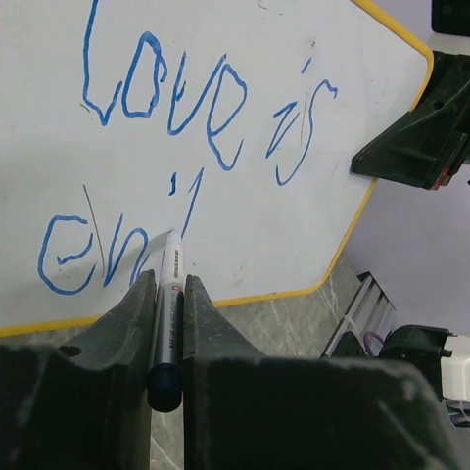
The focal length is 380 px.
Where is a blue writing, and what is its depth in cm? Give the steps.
Pixel: (148, 38)
Edge pixels: (133, 117), (158, 41)
Size in the image = √((158 − 133)² + (117 − 41)²) = 80 px
Physical size ≈ 3.1 cm
Depth = focal length × physical size / size in the image = 380 × 3.1 / 80 = 14.7 cm
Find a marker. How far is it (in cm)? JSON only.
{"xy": [165, 372], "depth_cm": 9.3}
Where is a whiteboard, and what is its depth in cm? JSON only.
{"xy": [207, 119], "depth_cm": 17.9}
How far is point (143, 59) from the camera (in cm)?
14.8
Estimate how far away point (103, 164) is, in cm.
16.0
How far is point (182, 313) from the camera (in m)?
0.119
